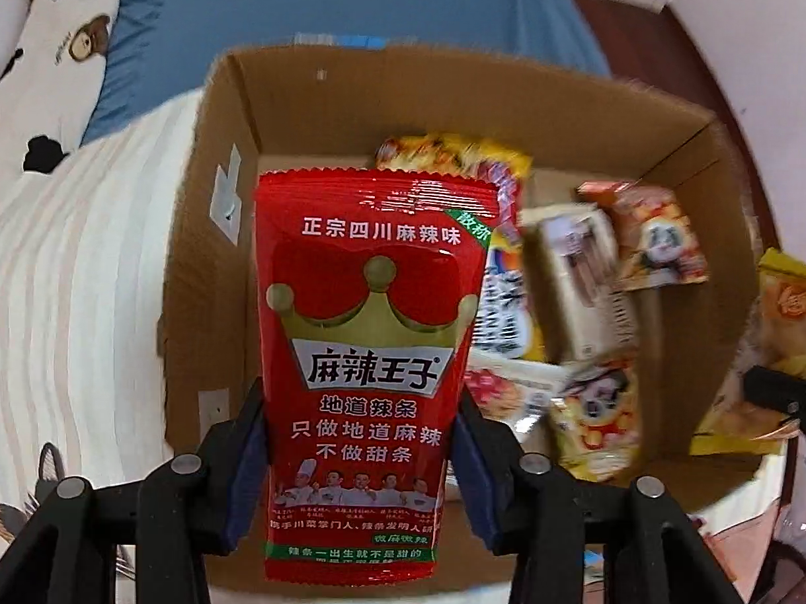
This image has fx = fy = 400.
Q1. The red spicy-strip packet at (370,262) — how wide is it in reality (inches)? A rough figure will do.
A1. 2 in

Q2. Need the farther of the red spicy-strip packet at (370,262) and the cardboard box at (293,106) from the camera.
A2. The cardboard box

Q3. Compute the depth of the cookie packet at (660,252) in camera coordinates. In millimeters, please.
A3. 210 mm

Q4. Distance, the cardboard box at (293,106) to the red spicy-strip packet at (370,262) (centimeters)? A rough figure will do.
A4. 16 cm

